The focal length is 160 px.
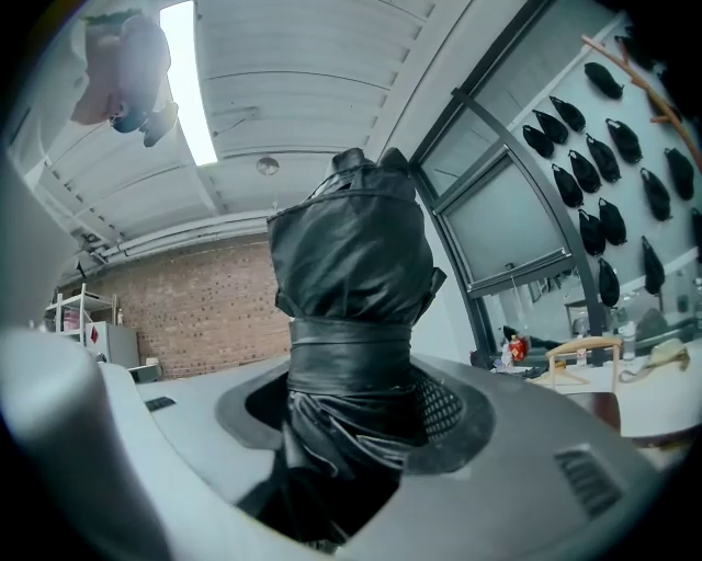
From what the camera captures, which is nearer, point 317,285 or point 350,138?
point 317,285

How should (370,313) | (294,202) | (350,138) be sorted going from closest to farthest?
(370,313) → (350,138) → (294,202)

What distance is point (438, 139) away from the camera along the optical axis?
137.3cm

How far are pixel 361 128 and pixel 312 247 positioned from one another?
2193 millimetres

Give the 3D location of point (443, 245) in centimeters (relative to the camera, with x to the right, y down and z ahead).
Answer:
(88.9, -27.7, 147.1)

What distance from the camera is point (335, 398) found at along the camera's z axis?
6.7 centimetres

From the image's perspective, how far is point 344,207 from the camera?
7.3cm

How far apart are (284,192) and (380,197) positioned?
2.572 meters

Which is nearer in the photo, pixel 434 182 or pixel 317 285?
pixel 317 285

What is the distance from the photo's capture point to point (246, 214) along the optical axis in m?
1.802

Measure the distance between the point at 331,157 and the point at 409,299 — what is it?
230.8cm

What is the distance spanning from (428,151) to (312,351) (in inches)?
88.69

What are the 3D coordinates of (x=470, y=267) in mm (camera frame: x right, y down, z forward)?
(1110, -63, 1363)

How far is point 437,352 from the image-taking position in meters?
1.394

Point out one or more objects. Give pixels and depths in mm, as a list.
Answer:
- folded umbrella (348,258): 73 mm

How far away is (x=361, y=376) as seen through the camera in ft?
0.233

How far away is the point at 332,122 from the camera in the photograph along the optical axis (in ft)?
4.500

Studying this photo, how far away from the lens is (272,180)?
6.185ft
